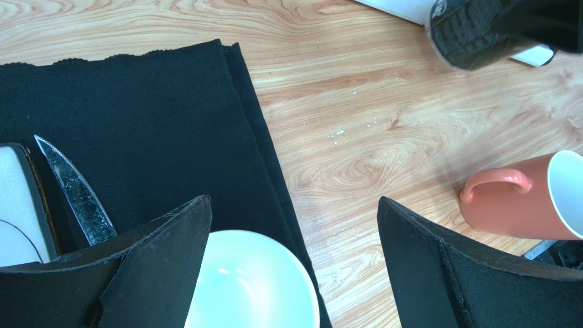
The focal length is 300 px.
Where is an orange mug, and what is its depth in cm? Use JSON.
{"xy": [521, 198], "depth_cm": 27.1}
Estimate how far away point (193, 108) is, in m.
0.251
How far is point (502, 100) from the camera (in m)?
0.424
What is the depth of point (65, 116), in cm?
21.9
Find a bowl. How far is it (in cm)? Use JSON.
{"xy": [253, 290], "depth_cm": 22.8}
